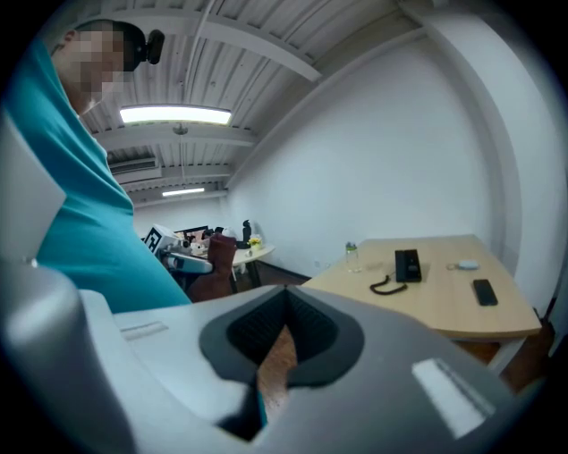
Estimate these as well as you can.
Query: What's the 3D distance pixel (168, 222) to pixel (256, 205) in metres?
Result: 3.68 meters
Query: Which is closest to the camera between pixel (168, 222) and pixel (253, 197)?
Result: Pixel (253, 197)
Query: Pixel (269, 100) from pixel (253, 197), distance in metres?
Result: 1.94 meters
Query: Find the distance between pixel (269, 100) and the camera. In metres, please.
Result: 1.61 meters
